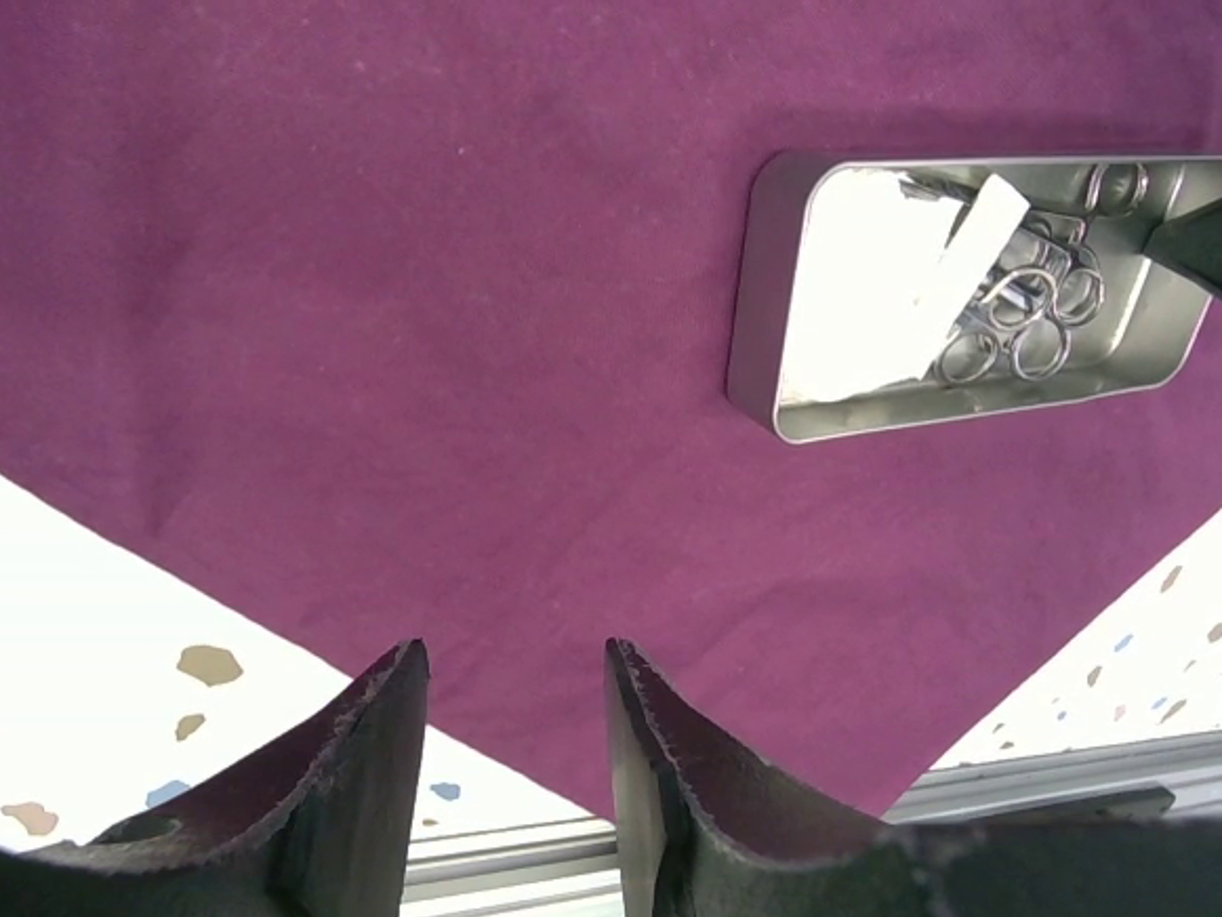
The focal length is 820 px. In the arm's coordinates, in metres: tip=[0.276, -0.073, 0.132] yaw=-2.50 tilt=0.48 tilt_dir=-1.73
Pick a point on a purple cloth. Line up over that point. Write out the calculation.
Purple cloth: at (335, 299)
Spot straight below the gripper: (393, 409)
Error right in the image ≈ -0.012 m
Error up in the image ≈ 0.034 m
Image right, in the arm's axes = (cos(yaw), sin(yaw)) = (cos(-2.50), sin(-2.50)) = (-0.801, -0.598)
Image up, in the arm's axes = (-sin(yaw), cos(yaw)) = (0.598, -0.801)
Move = error right × image right + error up × image up = -0.012 × (-0.801, -0.598) + 0.034 × (0.598, -0.801) = (0.030, -0.020) m
Goal = tip + move = (0.276, -0.073) + (0.030, -0.020) = (0.306, -0.093) m
Length of the move = √(0.030² + (-0.020)²) = 0.036 m
Lined up before the move (within 0.02 m)? 0.036 ≥ 0.02, so no
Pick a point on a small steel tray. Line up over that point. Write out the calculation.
Small steel tray: at (1130, 348)
Spot straight below the gripper: (393, 409)
Error right in the image ≈ 0.311 m
Error up in the image ≈ -0.014 m (measured parallel to the ground, though from here the point appears above the landing spot)
Image right, in the arm's axes = (cos(yaw), sin(yaw)) = (cos(-2.50), sin(-2.50)) = (-0.801, -0.598)
Image up, in the arm's axes = (-sin(yaw), cos(yaw)) = (0.598, -0.801)
Move = error right × image right + error up × image up = 0.311 × (-0.801, -0.598) + (-0.014) × (0.598, -0.801) = (-0.257, -0.175) m
Goal = tip + move = (0.276, -0.073) + (-0.257, -0.175) = (0.019, -0.248) m
Length of the move = √((-0.257)² + (-0.175)²) = 0.311 m
Lined up before the move (within 0.02 m)? 0.311 ≥ 0.02, so no
